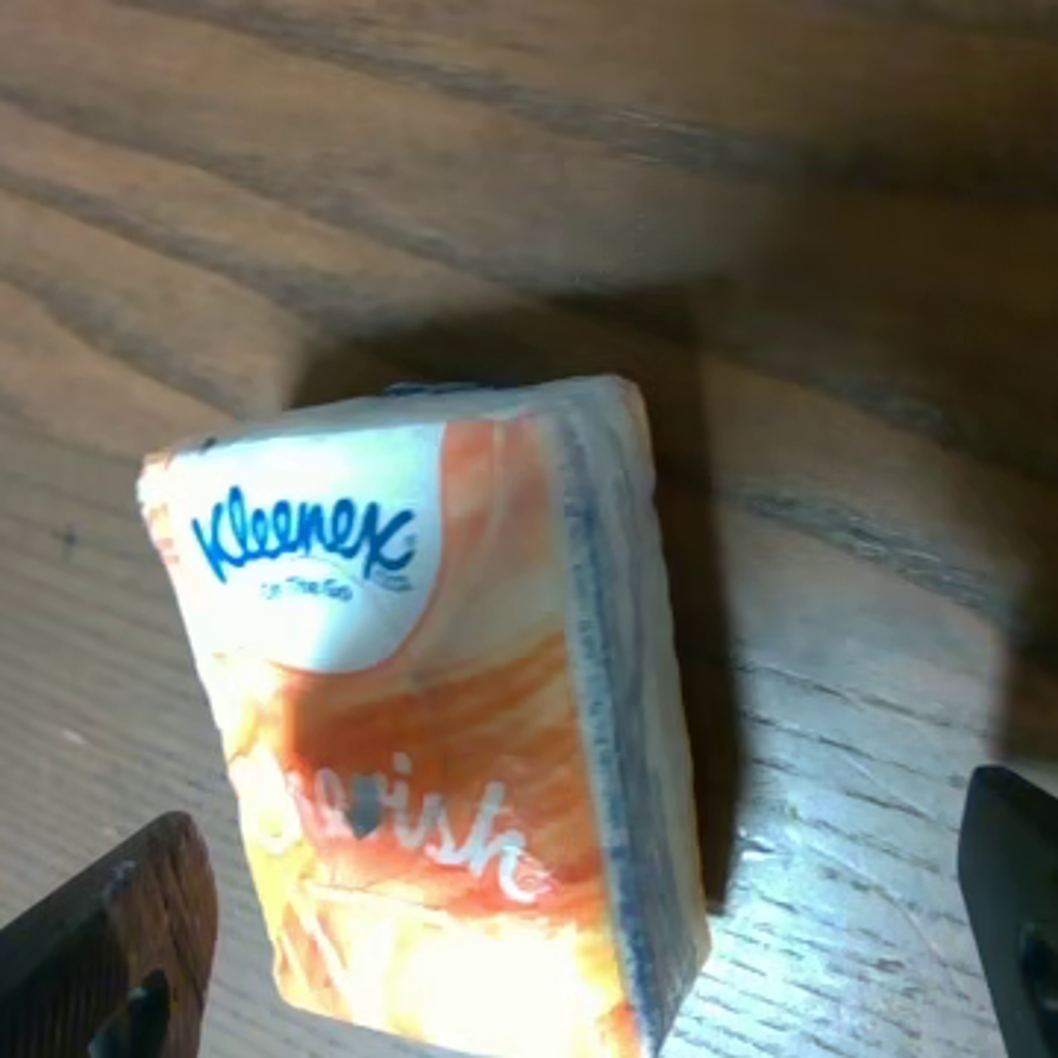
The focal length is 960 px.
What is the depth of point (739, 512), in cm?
10.8
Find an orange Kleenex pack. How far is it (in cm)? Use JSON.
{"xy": [409, 542], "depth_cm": 9.1}
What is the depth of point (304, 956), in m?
0.113
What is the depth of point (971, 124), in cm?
9.1
